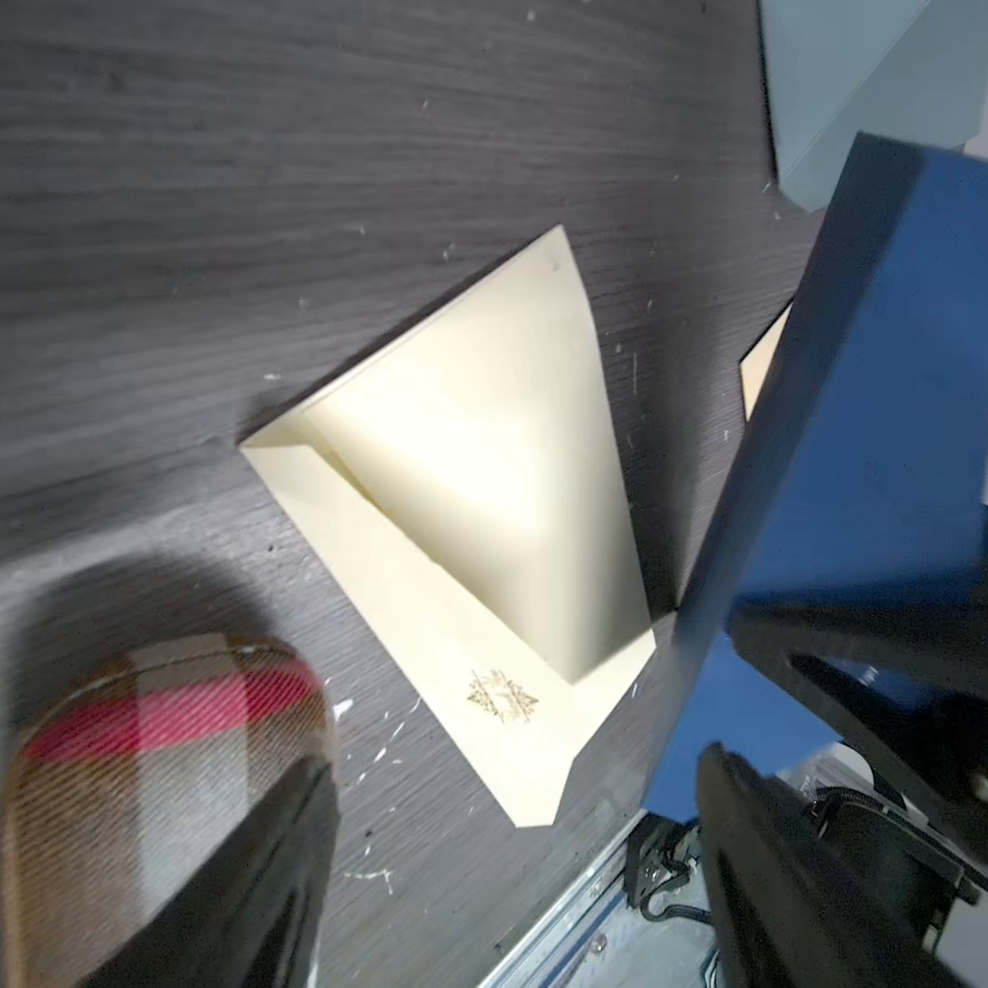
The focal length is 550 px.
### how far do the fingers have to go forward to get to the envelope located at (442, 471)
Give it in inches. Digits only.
3.2

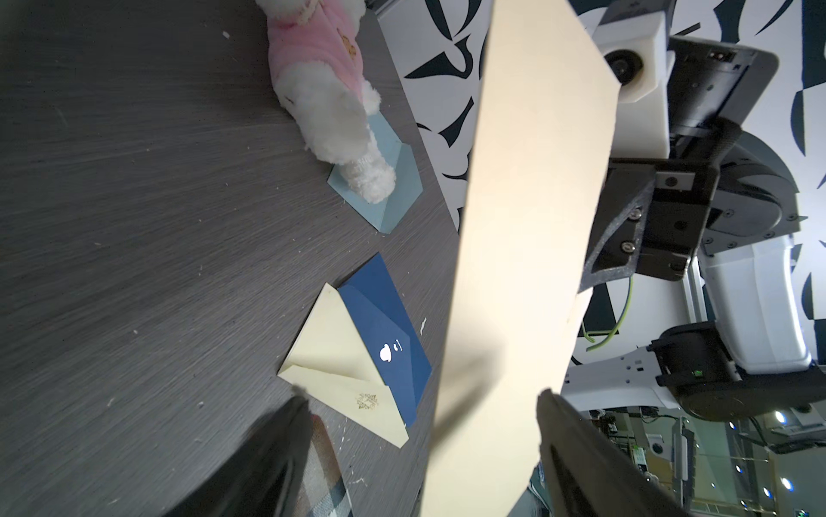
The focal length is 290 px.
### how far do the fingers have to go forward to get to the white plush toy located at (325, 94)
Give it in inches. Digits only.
9.1

